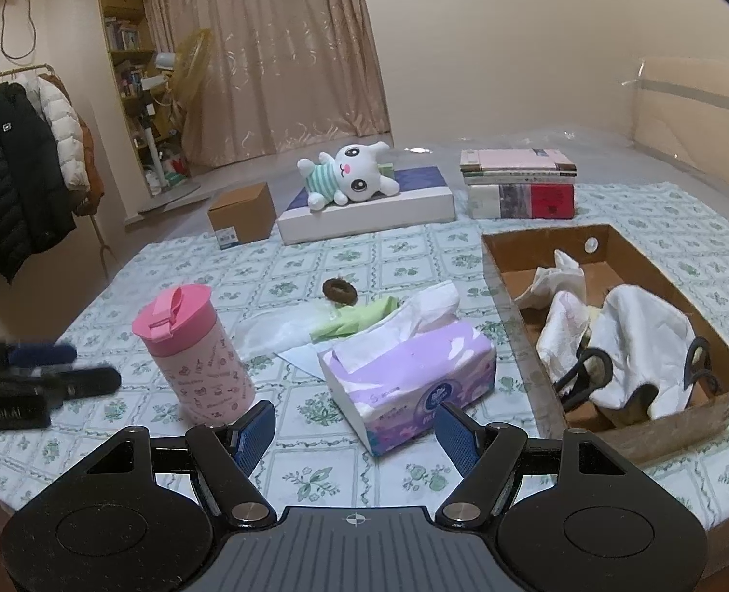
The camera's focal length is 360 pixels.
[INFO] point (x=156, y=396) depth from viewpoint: 0.400 metres
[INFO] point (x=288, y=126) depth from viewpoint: 2.076 metres
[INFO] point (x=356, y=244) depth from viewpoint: 0.672 metres
